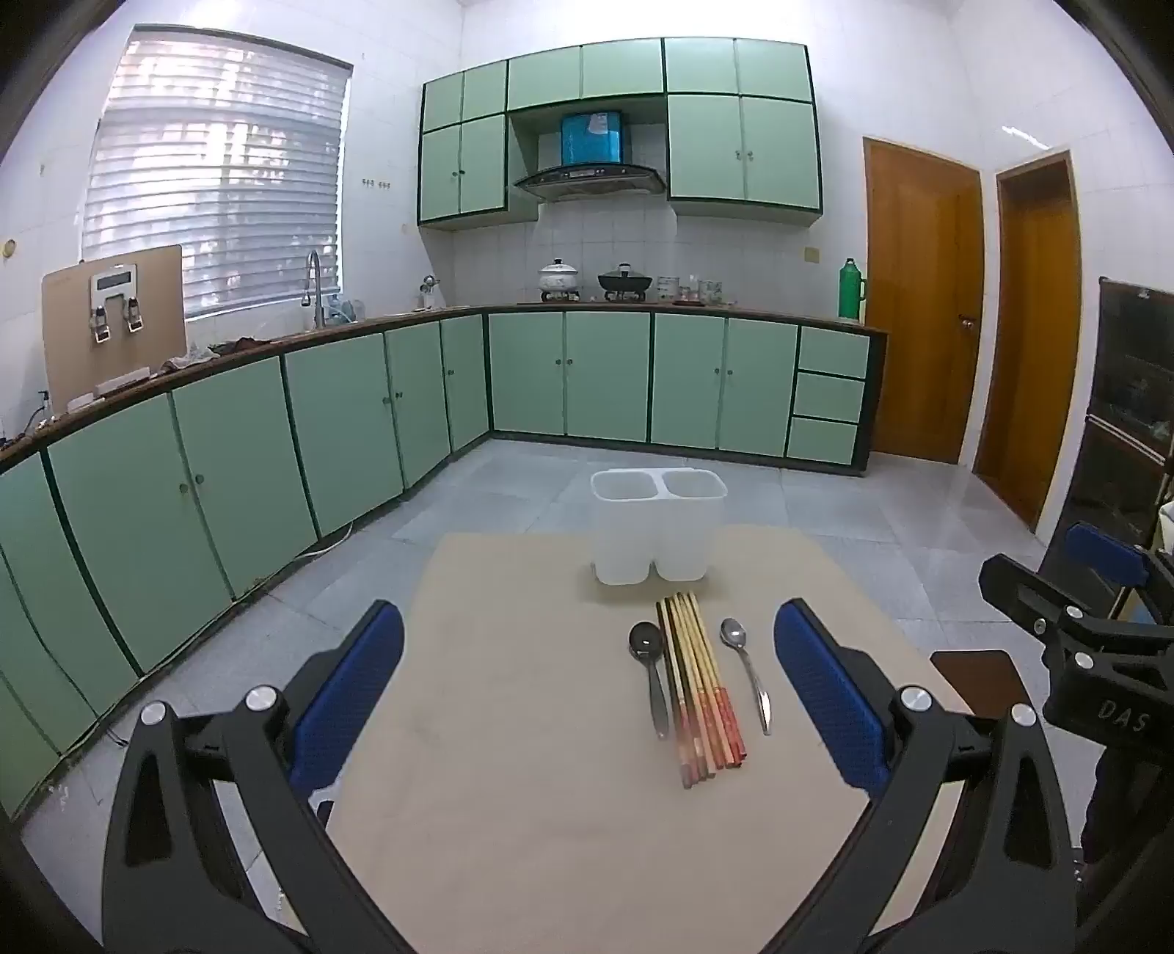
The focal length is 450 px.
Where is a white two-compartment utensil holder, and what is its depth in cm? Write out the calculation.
Location: (654, 514)
Edges: (593, 527), (720, 524)
Size in the image = sqrt((720 - 593)**2 + (527 - 524)**2) = 127 px
Real size ~ 14.7 cm
Distance = focal length * real size / size in the image = 450 * 14.7 / 127 = 52.1 cm
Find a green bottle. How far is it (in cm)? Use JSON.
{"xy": [853, 286], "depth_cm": 192.4}
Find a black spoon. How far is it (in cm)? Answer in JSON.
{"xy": [646, 641], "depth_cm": 42.3}
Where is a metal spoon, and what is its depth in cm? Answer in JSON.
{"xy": [731, 630], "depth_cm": 44.3}
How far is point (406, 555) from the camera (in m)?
1.501
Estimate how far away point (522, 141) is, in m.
2.179
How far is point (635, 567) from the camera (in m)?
0.530
